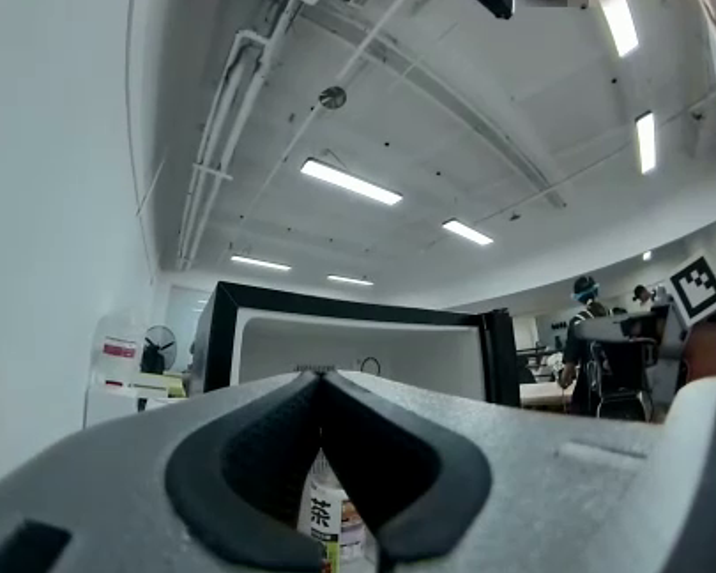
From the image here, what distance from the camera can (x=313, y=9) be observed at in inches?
51.45

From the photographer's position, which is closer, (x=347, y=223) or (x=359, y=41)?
(x=359, y=41)

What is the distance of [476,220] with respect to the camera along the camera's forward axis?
4.831 m

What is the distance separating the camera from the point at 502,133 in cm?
261.0

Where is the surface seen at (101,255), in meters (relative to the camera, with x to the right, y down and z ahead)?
(-1.347, -0.115, 1.033)

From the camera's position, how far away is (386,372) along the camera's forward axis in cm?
57.4

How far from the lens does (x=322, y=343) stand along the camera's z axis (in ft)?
1.638

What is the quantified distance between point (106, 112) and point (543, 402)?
327.7 cm

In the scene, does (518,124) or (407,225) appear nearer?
(518,124)

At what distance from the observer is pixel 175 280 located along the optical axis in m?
4.566

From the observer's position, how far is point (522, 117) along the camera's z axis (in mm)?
2439

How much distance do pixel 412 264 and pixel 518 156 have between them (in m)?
3.612

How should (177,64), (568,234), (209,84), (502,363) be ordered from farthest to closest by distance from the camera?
(568,234) → (209,84) → (177,64) → (502,363)

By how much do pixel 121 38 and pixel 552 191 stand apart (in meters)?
5.277

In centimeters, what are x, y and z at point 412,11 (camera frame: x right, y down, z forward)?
(50.8, -206.2, 141.0)

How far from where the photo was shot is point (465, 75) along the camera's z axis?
197.2cm

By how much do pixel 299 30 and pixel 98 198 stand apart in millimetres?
2061

